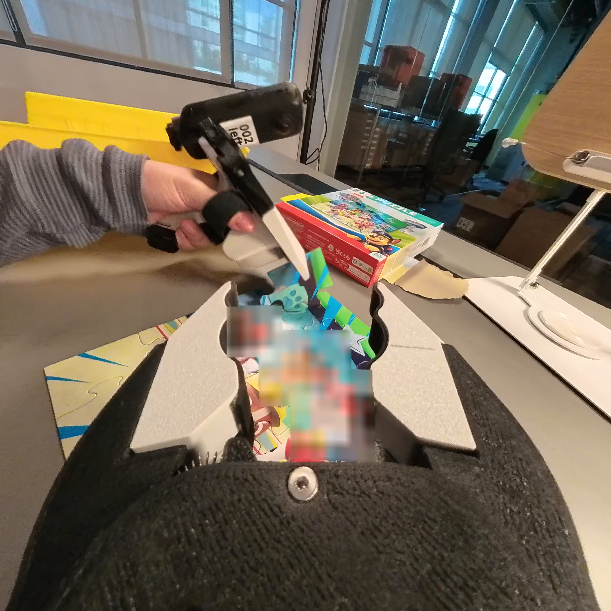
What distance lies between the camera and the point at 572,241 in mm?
1982

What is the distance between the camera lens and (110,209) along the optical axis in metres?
0.21

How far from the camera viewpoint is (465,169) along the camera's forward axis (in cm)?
365.8

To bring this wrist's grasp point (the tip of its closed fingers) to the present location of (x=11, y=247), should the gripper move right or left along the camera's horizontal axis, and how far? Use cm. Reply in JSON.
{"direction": "left", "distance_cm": 23.6}

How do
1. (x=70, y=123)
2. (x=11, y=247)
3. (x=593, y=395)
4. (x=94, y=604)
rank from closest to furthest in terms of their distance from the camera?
(x=94, y=604)
(x=11, y=247)
(x=593, y=395)
(x=70, y=123)

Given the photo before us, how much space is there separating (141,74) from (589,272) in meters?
4.31

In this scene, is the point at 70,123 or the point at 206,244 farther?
the point at 70,123

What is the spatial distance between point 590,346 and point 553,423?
0.14 meters

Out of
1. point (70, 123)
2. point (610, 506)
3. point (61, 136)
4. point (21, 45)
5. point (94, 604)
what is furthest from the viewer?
point (21, 45)

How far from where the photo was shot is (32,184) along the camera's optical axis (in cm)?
18.7

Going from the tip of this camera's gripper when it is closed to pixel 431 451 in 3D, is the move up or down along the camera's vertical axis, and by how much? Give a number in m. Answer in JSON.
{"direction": "down", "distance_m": 0.047}

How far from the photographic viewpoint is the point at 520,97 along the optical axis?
4.32 m

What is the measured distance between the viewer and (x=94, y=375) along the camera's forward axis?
6.89 inches

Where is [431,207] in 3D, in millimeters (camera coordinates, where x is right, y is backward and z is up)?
(1619, -3289, 1264)

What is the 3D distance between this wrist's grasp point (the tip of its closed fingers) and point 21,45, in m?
2.99

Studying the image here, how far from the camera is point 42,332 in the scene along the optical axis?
19.3cm

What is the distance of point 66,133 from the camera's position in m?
0.26

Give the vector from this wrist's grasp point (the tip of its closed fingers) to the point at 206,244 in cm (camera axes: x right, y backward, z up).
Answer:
(-9.4, -9.1, 4.5)

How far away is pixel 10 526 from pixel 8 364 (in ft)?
0.34

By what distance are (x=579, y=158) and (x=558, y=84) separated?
0.10 meters

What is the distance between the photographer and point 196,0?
2.14 meters

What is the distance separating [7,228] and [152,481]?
0.837ft

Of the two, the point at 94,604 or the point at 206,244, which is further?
the point at 206,244

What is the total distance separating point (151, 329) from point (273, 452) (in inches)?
5.48

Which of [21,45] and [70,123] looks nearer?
[70,123]

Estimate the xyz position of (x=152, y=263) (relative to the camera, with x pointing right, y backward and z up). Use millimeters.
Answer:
(-167, -279, 46)

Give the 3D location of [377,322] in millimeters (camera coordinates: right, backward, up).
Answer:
(28, -102, -7)
